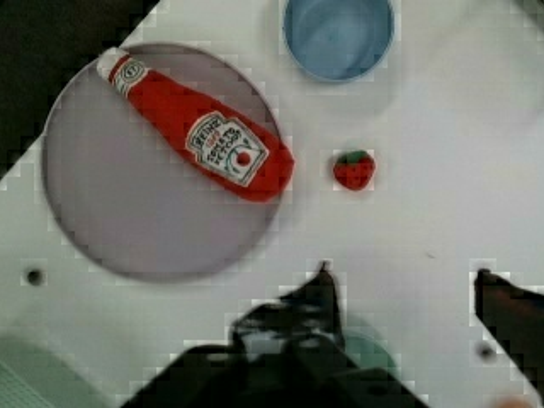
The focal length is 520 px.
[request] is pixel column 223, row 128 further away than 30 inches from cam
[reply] no
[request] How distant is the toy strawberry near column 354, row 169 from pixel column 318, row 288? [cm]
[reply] 37.8 centimetres
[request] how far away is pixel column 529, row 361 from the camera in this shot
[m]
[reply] 0.143 metres
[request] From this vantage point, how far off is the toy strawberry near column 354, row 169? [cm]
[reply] 51.3 centimetres
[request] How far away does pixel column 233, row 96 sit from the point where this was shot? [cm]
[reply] 53.8 centimetres
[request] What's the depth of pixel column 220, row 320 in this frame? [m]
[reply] 0.533 metres
